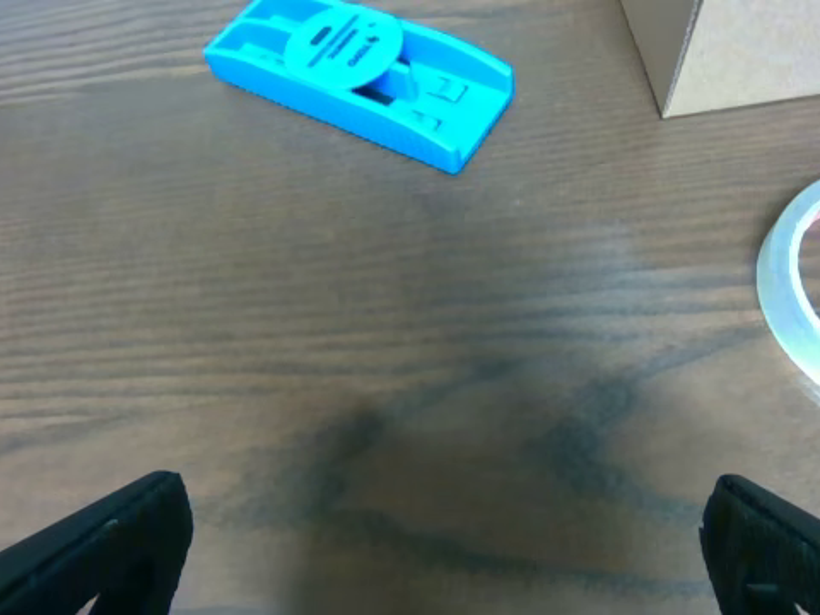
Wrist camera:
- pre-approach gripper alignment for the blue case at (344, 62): Left: 4.1 cm, up: 6.2 cm
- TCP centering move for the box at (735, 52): Right: 11.3 cm, up: 6.7 cm
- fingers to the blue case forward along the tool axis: 18.8 cm
